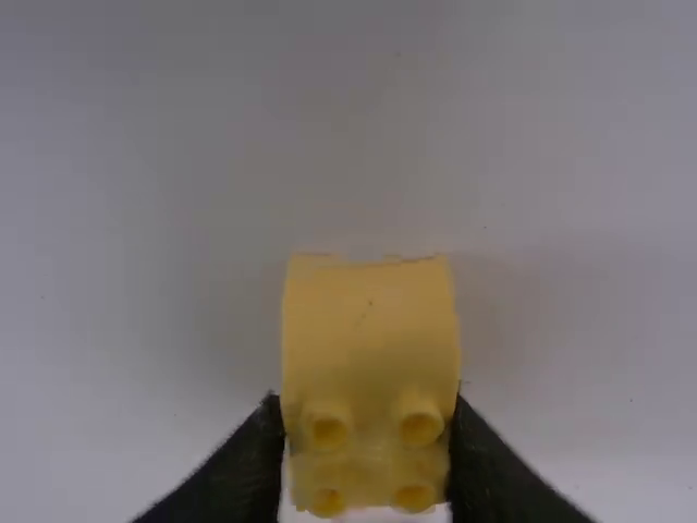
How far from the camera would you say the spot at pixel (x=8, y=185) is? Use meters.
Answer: 0.079 m
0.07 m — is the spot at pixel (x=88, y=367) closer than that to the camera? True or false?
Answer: false
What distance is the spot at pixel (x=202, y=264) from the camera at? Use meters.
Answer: 0.088 m
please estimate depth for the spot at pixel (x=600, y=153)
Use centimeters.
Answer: 8.0 cm
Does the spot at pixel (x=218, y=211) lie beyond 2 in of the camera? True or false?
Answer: true
